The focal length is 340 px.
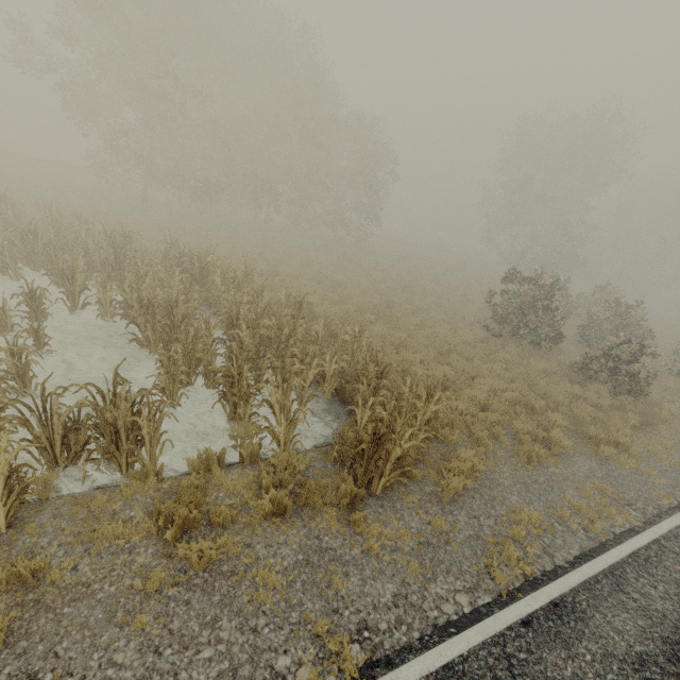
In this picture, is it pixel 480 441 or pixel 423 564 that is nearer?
pixel 423 564

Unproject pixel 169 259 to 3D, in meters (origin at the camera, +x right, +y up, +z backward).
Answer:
(-6.48, 3.05, -12.91)

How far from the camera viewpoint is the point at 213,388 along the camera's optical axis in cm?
813

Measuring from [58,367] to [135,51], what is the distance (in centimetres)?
2313

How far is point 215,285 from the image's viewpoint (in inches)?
459

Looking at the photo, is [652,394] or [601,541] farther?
[652,394]

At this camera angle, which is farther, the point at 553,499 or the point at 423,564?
the point at 553,499

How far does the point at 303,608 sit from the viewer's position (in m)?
4.17

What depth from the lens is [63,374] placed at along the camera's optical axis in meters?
8.06

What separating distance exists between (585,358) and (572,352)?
13.4 feet

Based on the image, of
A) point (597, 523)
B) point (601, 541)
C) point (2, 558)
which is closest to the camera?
point (2, 558)

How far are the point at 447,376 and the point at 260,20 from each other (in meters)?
30.7

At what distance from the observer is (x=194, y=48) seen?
23.5 meters

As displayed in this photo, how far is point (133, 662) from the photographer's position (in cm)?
338

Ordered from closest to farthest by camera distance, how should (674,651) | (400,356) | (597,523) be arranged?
(674,651), (597,523), (400,356)

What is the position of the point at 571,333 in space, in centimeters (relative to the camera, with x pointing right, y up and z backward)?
(1467, 44, -2158)

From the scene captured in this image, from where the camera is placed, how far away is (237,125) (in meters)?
28.6

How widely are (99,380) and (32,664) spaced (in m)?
6.02

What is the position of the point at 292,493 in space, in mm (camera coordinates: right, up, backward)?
(-791, -2568, -5688)

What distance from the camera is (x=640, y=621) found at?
4848 millimetres

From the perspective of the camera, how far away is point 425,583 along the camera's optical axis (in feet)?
15.8
